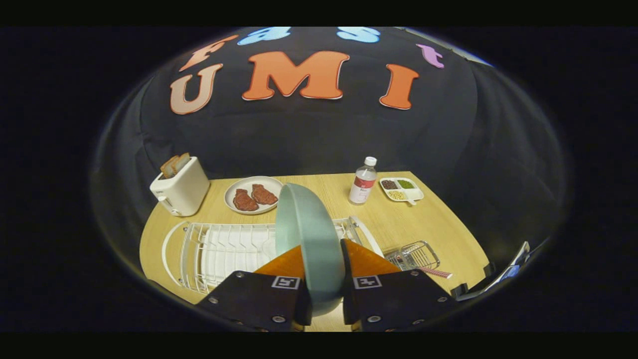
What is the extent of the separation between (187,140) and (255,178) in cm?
41.9

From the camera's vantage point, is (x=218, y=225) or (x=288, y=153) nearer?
(x=218, y=225)

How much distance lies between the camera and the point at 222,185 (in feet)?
1.731

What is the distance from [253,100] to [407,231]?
0.699 meters

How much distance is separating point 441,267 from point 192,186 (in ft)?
2.482

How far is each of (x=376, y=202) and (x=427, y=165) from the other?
461 mm

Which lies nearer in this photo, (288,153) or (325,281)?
(325,281)

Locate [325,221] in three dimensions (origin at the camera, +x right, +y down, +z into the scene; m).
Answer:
(0.002, 0.028, 0.110)

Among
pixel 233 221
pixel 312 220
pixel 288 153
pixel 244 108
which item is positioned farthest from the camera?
pixel 288 153

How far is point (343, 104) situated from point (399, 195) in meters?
0.423

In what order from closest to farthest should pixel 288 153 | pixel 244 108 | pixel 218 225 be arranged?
1. pixel 218 225
2. pixel 244 108
3. pixel 288 153

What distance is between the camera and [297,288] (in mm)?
65

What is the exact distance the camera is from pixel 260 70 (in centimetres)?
39.6

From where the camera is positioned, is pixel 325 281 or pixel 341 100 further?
pixel 341 100

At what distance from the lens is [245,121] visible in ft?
1.690

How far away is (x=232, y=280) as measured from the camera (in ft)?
0.210

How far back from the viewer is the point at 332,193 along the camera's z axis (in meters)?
0.543

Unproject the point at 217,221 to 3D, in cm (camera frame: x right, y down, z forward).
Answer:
(-30.4, 11.6, 39.1)

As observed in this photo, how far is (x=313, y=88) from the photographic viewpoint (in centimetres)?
46.8

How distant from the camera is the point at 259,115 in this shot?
51.1cm

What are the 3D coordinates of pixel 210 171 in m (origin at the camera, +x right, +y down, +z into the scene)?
(-0.517, -0.076, 0.621)

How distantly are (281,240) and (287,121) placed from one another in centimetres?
48.0

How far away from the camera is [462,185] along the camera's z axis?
2.255ft
